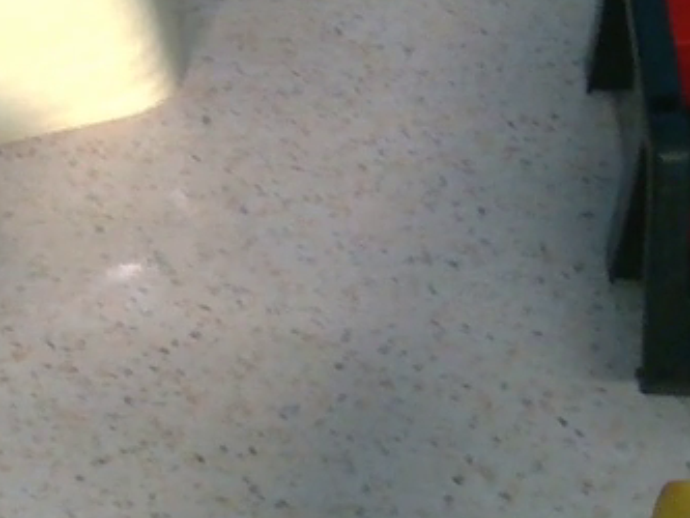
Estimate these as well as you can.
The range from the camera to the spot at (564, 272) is 29 cm.
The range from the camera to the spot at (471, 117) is 34 cm.
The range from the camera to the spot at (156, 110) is 36 cm.
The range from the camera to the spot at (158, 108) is 36 cm.
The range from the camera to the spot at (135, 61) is 34 cm.
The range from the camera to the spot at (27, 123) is 35 cm.
